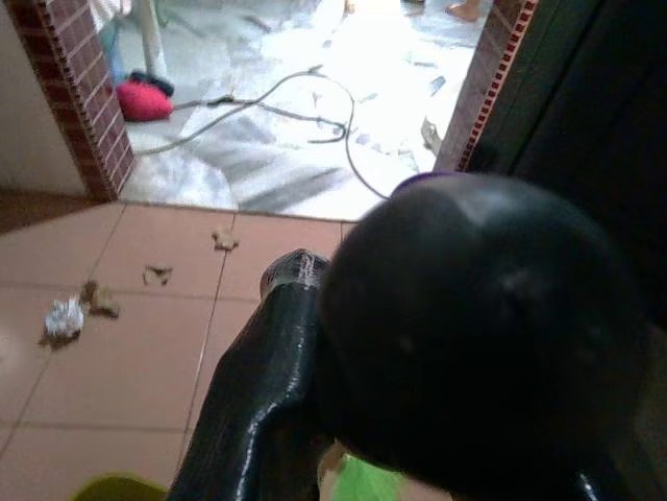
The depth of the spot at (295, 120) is 1481 millimetres.
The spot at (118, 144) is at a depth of 1114 millimetres.
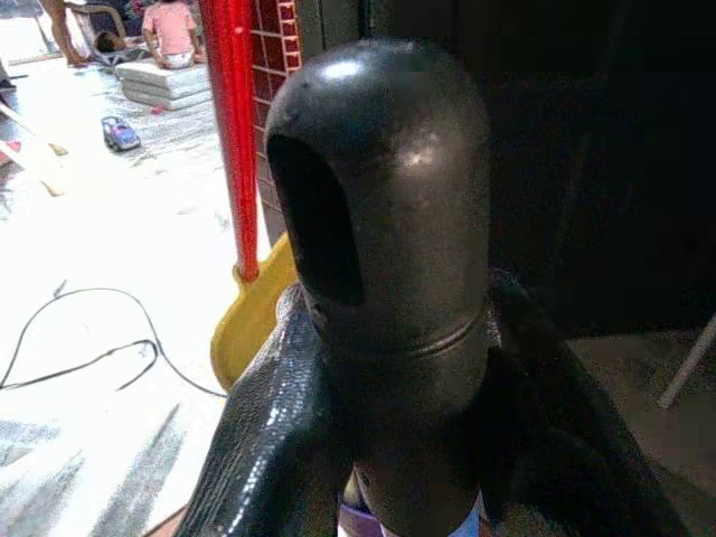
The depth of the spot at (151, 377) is 1088 millimetres.
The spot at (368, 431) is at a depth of 64 millimetres.
